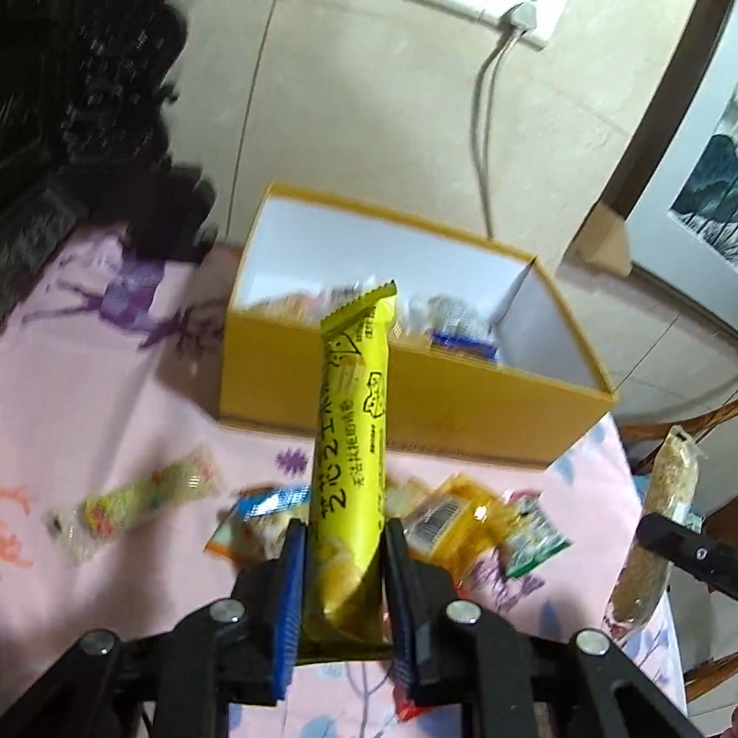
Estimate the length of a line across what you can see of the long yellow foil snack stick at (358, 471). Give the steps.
Real size ≈ 2.0 cm
Edges: (314, 470), (384, 472)
Size in pixels = sqrt((384 - 314)^2 + (472 - 470)^2) = 70 px
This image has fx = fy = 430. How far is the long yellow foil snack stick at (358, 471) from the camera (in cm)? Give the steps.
Distance from the camera = focal length * real size / size in pixels = 430 * 2.0 / 70 = 12.3 cm
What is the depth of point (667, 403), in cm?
82.9
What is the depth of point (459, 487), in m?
0.337
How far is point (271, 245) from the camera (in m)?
0.447
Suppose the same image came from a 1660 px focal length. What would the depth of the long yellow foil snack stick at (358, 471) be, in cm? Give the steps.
Distance from the camera = focal length * real size / size in pixels = 1660 * 2.0 / 70 = 47.4 cm
